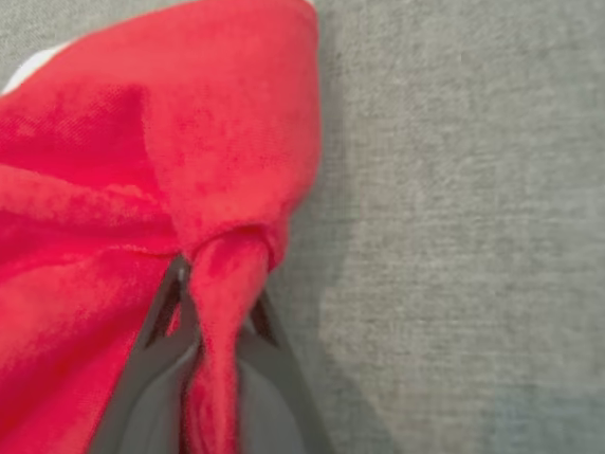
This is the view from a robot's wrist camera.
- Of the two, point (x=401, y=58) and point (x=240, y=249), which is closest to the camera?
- point (x=240, y=249)
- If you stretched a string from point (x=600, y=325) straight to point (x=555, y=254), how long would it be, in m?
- 0.012 m
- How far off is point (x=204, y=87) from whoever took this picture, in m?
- 0.096 m
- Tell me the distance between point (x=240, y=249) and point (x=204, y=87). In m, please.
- 0.032 m
